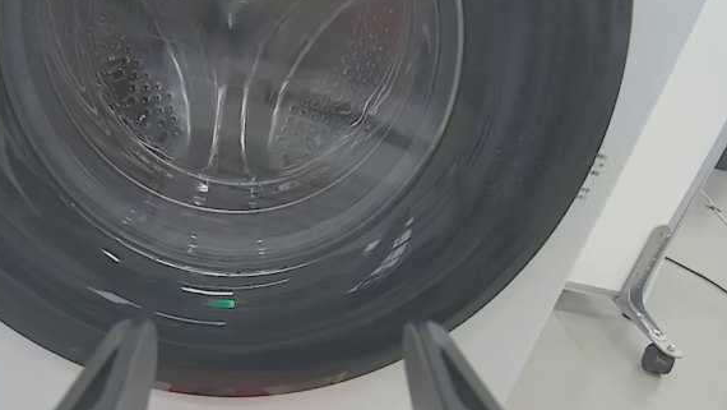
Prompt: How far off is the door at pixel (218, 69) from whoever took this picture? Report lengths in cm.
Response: 39.7

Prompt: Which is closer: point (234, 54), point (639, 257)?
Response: point (234, 54)

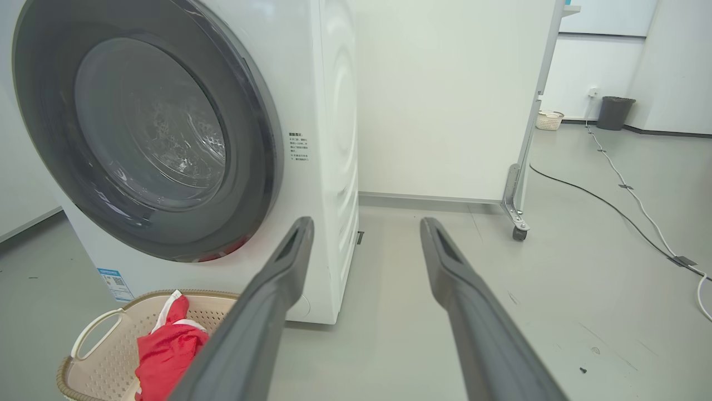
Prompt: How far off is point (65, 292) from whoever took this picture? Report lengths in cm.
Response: 78.6

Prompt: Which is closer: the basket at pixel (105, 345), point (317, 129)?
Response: point (317, 129)

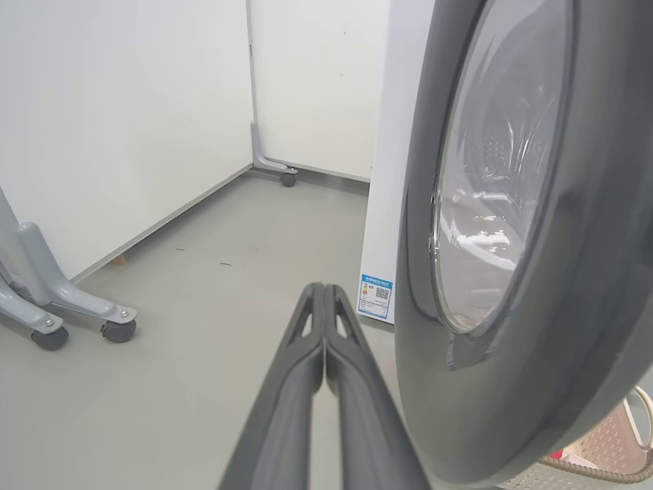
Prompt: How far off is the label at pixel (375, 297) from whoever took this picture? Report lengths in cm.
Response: 68.8

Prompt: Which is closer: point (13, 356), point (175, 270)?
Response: point (13, 356)

